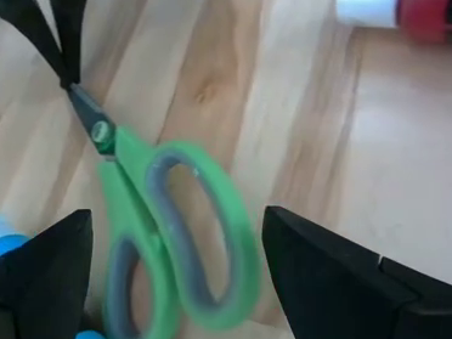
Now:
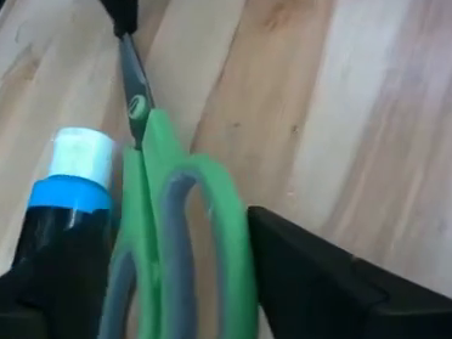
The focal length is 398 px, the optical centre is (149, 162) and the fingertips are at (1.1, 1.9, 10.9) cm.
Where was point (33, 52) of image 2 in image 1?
out of view
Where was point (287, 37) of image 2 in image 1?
[213, 108]
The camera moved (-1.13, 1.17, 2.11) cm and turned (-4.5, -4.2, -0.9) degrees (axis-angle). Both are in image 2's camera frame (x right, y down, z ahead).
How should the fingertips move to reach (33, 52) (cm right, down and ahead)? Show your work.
Match in image 1: out of view, so can't triangulate
Depth by eye ≈ 26.9 cm
Right of the camera = (x - centre x) × depth / focal length = (33 - 149) × 26.9 / 398 = -7.8 cm
Down from the camera = (y - centre y) × depth / focal length = (52 - 162) × 26.9 / 398 = -7.4 cm
From the fingertips = (right, down, depth) - fingertips = (-7.8, -7.4, 26.9) - (1.1, 1.9, 10.9) = (-8.9, -9.3, 16.0) cm
Between the fingers? no
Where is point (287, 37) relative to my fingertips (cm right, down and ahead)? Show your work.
Match in image 1: (213, 108)
Lens distortion: small
Without the rotation = (213, 108) rotated by (4.5, 4.2, 0.9) degrees = (246, 76)
Disparity in x = 246 - 287 = -41 px
Pixels from centre = 246 - 149 = 97 px
Depth = (focal length × move right - pixels from centre × move ahead) / disparity = (398 × (-1.13) - 97 × 2.11) / (-41) = (-449.74 - 204.67) / (-41) = -654.41 / (-41) = 16.0 cm
Right of the camera = (x - centre x) × depth / focal length = (287 - 149) × 16.0 / 398 = 5.5 cm
Down from the camera = (y - centre y) × depth / focal length = (37 - 162) × 16.0 / 398 = -5.0 cm
From the fingertips = (right, down, depth) - fingertips = (5.5, -5.0, 16.0) - (1.1, 1.9, 10.9) = (4.4, -6.9, 5.1) cm
Between the fingers? no
